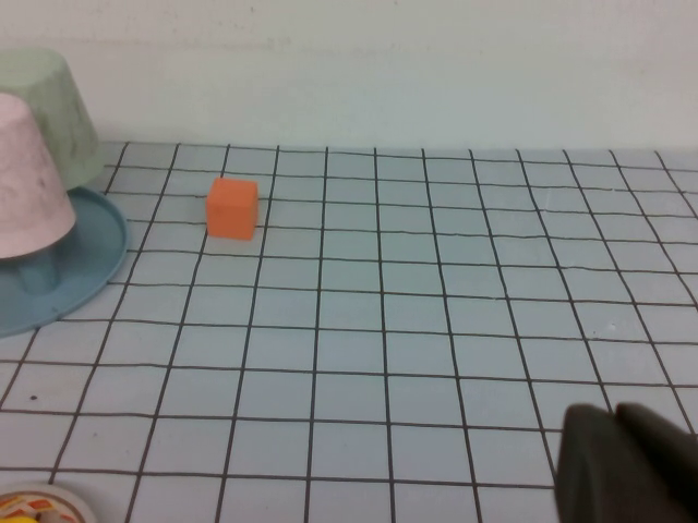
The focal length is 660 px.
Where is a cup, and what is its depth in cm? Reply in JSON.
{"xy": [31, 197], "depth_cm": 41.1}
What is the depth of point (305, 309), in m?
0.50
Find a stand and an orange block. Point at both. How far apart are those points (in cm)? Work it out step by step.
Stand: pixel (59, 267), depth ≈ 50.8 cm
Orange block: pixel (231, 206), depth ≈ 53.8 cm
Offset across the image ≈ 13.6 cm
Depth offset = 53.8 - 50.8 = 3.0 cm
Total distance = √(offset across the image² + depth offset²) = √(13.6² + 3.0²) = 13.9 cm
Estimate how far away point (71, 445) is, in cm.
40.1
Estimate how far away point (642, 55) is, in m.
0.63
